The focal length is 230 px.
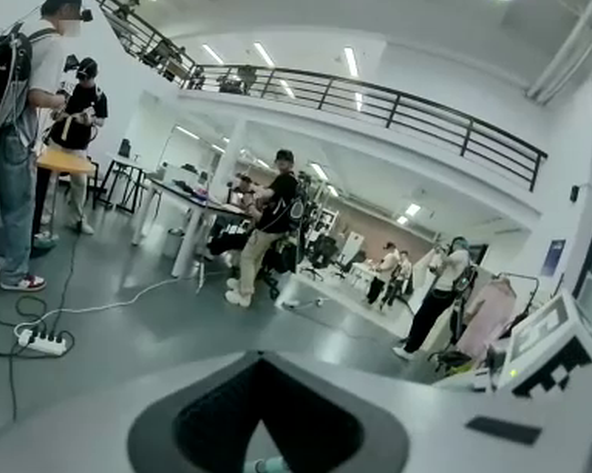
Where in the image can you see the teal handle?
(268, 467)

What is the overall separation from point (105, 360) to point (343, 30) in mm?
4738

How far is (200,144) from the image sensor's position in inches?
188.80

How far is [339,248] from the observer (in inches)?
180.39

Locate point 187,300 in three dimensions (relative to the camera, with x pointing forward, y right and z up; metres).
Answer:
(1.694, -0.854, -0.518)

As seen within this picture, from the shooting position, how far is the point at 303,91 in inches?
139.93

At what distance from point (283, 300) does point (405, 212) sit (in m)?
3.089

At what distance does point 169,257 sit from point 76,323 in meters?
1.389

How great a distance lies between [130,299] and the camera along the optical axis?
1322 millimetres

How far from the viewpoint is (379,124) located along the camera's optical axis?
10.487ft

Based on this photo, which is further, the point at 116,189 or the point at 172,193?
the point at 116,189

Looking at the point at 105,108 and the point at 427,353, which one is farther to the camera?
the point at 427,353

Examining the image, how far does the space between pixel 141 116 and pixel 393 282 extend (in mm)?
5882

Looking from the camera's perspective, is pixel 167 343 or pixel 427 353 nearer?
pixel 167 343

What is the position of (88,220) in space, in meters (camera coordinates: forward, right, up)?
(1.949, -2.228, 0.185)

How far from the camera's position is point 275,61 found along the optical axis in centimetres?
396.7

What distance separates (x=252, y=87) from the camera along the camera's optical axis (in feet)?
12.582

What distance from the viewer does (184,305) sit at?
1.615 metres
